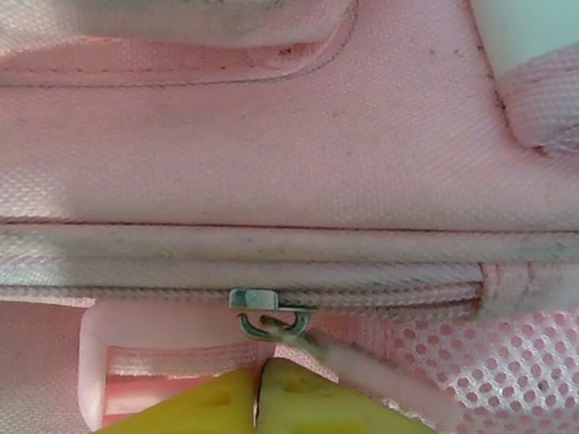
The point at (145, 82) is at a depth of 8.7 centimetres.
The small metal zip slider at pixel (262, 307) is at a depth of 7.9 centimetres.
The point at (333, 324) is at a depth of 8.9 centimetres.
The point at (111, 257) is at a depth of 7.7 centimetres.
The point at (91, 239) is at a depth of 7.8 centimetres.
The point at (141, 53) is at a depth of 8.3 centimetres.
